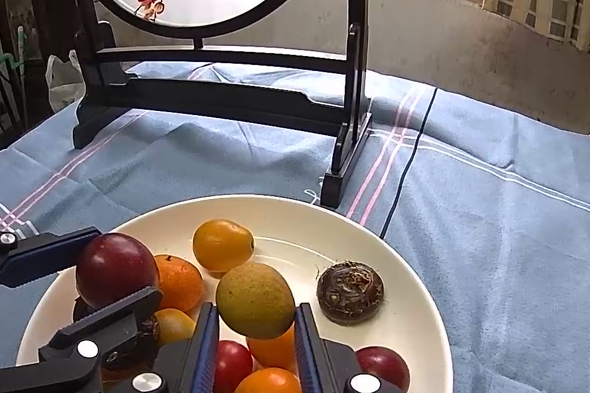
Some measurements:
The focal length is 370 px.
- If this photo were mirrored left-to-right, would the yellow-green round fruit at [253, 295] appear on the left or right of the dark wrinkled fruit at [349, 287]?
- Right.
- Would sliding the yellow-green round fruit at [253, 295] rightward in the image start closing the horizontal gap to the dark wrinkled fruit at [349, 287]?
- Yes.
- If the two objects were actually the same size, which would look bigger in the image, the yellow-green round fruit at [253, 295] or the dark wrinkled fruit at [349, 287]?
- The yellow-green round fruit.
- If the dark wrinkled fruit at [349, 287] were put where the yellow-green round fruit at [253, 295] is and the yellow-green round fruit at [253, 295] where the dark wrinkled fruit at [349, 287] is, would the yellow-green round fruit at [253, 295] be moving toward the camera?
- No.
